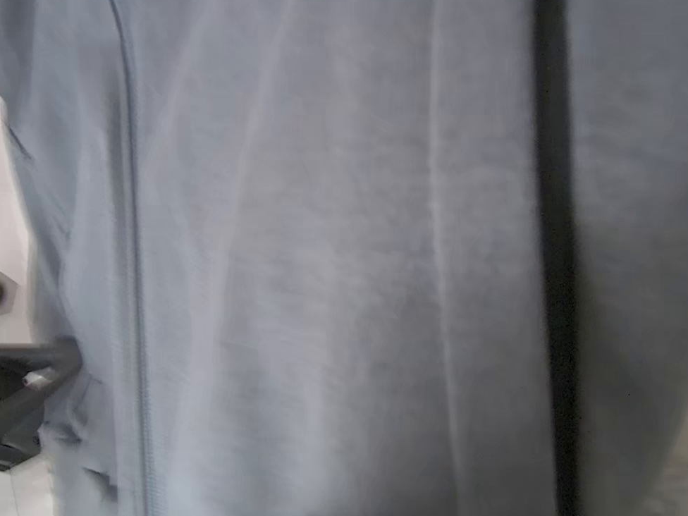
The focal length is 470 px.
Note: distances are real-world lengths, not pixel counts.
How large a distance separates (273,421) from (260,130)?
0.175 ft

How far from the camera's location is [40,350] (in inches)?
15.27

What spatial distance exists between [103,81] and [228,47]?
3.30 inches

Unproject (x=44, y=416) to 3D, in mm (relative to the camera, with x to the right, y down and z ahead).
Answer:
(-214, 111, 383)

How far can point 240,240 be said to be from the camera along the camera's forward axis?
0.097 metres

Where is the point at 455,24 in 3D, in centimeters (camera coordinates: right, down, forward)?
(1.5, -2.8, 6.2)

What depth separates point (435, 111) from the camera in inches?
2.56

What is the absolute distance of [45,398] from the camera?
0.371 m

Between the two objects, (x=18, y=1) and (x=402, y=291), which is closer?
(x=402, y=291)

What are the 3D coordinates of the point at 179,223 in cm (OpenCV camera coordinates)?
(-4.0, -0.8, 13.1)

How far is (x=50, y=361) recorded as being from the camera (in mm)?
381

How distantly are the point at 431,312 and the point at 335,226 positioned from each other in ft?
0.067

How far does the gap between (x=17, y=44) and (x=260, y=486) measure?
232 millimetres

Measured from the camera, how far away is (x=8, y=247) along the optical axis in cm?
72.4

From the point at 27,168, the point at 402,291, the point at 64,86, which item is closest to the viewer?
the point at 402,291

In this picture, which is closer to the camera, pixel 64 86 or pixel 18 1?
pixel 64 86

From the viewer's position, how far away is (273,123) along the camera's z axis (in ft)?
0.289

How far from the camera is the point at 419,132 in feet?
0.221

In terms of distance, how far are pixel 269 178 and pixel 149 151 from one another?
2.77 inches

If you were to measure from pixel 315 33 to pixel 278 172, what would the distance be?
22 mm

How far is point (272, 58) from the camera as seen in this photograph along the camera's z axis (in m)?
0.090

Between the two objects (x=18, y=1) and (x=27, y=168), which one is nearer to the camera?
(x=18, y=1)

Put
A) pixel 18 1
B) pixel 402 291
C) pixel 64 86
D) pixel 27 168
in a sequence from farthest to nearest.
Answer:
pixel 27 168 → pixel 18 1 → pixel 64 86 → pixel 402 291
